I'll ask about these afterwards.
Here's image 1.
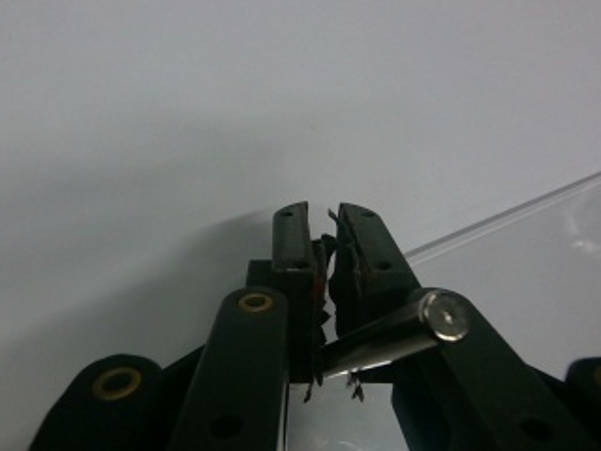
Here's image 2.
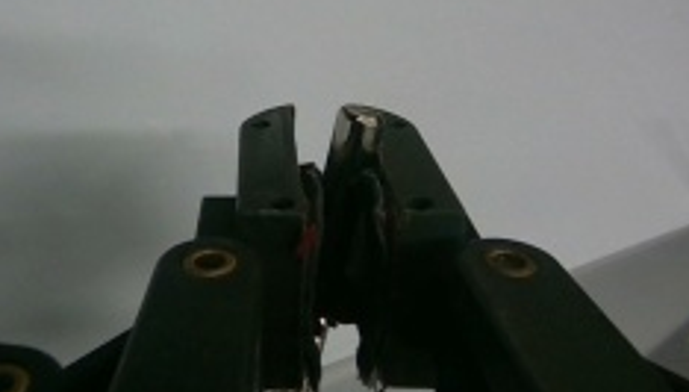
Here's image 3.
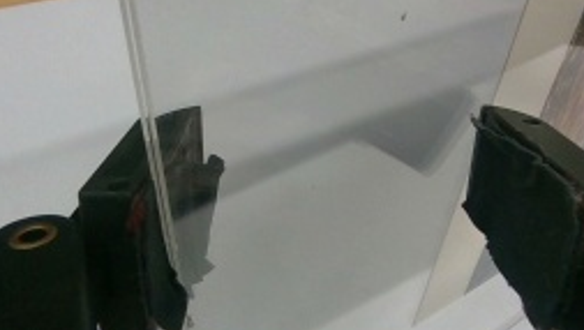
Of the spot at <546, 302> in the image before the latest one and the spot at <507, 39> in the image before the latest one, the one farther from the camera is the spot at <507, 39> in the image before the latest one.
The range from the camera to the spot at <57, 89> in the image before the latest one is 0.122 m.
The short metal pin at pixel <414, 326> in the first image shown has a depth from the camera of 0.067 m.
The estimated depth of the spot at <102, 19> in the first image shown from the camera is 0.133 m.
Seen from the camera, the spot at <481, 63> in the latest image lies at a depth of 0.101 m.
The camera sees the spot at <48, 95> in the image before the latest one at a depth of 0.120 m.
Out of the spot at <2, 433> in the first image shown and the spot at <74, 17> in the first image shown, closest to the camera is the spot at <2, 433> in the first image shown.
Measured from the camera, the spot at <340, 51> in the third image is 0.080 m away.
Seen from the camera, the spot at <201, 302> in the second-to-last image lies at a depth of 0.065 m.
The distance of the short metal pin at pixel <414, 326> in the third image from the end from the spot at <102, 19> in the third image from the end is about 0.137 m.
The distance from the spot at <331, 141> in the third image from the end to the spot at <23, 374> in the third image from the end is 0.109 m.
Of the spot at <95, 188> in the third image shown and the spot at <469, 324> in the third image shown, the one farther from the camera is the spot at <469, 324> in the third image shown.
